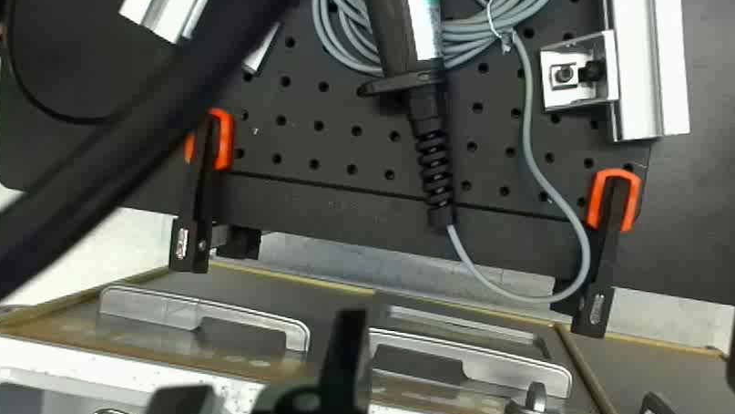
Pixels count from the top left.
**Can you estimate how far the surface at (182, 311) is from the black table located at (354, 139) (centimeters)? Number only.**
40.8

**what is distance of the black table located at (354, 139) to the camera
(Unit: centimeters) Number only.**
45.7

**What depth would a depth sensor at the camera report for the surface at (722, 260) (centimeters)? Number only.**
42.0

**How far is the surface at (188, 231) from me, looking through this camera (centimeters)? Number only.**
46.9

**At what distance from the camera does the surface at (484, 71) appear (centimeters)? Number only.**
44.0

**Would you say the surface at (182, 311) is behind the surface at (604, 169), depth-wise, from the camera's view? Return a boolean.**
True

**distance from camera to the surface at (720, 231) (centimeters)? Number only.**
41.9

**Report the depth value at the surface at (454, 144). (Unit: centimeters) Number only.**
44.2

